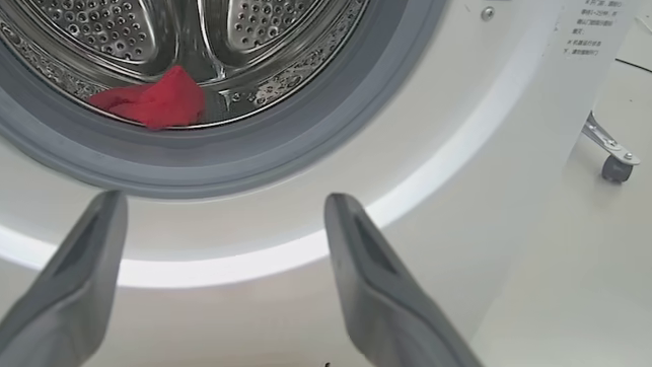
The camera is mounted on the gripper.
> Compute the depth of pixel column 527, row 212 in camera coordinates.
Approx. 42.7 centimeters
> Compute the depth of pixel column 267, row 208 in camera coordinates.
Approx. 38.0 centimeters
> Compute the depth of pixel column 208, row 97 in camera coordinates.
Approx. 37.0 centimeters
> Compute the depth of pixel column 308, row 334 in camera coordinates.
Approx. 45.9 centimeters
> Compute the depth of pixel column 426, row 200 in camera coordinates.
Approx. 38.5 centimeters
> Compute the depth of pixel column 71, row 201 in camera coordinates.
Approx. 33.2 centimeters
